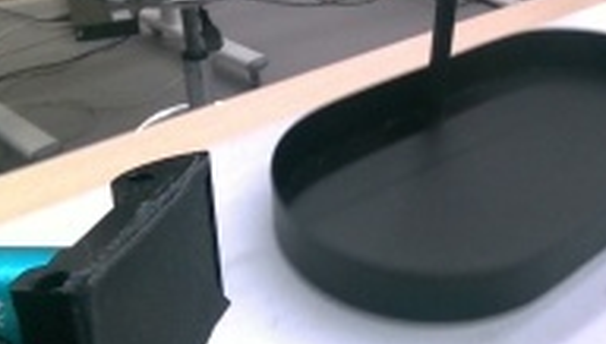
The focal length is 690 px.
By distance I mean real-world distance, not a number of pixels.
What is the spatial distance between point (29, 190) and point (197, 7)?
76.5 centimetres

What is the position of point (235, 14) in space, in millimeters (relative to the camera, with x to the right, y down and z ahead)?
(-206, -502, 2251)

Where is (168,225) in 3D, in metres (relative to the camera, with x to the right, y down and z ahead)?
(-0.017, 0.007, 0.091)

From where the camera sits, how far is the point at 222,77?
1.880 metres

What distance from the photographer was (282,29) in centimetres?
215.1

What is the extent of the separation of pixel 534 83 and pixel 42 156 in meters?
1.243

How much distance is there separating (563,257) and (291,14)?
2.040 m

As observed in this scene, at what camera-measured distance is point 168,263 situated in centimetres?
9.0

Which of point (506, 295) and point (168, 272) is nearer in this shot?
point (168, 272)

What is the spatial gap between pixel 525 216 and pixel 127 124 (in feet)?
4.770

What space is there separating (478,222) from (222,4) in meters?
2.094

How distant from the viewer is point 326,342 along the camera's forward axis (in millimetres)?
277

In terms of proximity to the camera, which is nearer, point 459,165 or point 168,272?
point 168,272

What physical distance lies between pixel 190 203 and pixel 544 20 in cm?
56.3

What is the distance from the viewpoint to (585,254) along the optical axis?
0.975ft

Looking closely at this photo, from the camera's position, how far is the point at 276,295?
301mm

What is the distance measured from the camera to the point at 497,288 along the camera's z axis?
0.887ft

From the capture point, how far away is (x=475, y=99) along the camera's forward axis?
0.434m

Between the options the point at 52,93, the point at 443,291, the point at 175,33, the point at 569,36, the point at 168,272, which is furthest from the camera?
the point at 175,33

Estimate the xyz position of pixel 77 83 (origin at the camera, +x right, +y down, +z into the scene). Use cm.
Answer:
(-57.1, -22.7, 188.2)

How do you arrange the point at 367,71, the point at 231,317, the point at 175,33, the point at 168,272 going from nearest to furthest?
the point at 168,272 < the point at 231,317 < the point at 367,71 < the point at 175,33

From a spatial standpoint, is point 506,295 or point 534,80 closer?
point 506,295

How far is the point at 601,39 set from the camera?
44.8cm
